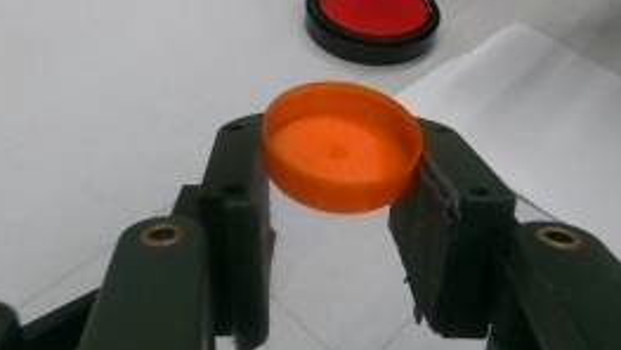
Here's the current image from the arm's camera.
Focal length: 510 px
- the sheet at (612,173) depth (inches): 8.6
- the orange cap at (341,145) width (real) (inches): 1.3
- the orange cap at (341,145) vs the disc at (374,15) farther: disc
